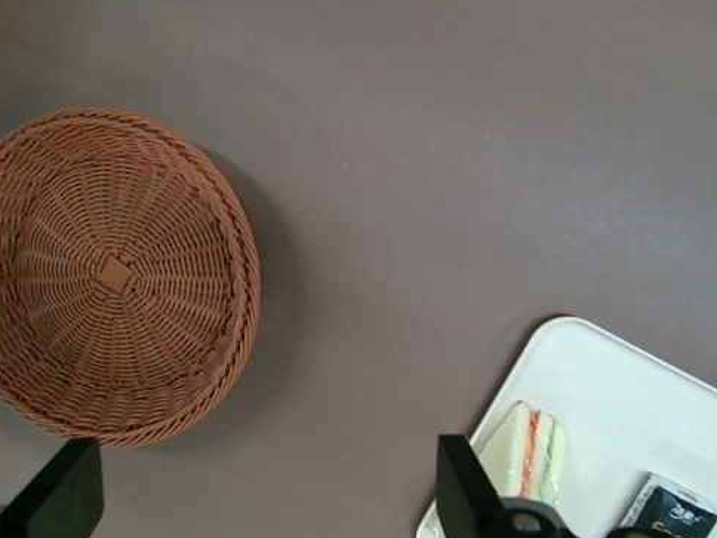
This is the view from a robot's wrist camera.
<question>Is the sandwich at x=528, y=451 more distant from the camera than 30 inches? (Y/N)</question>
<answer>N.</answer>
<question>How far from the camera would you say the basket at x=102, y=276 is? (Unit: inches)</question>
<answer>20.5 inches.</answer>
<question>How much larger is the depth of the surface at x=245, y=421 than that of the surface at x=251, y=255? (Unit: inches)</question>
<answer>3.2 inches.</answer>
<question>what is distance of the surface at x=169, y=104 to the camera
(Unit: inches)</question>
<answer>20.1 inches.</answer>
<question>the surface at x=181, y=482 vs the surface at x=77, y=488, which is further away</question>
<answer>The surface at x=181, y=482.</answer>
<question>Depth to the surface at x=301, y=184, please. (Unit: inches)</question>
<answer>19.9 inches.</answer>
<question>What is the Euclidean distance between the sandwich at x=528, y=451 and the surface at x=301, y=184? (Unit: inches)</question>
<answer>11.8 inches.</answer>
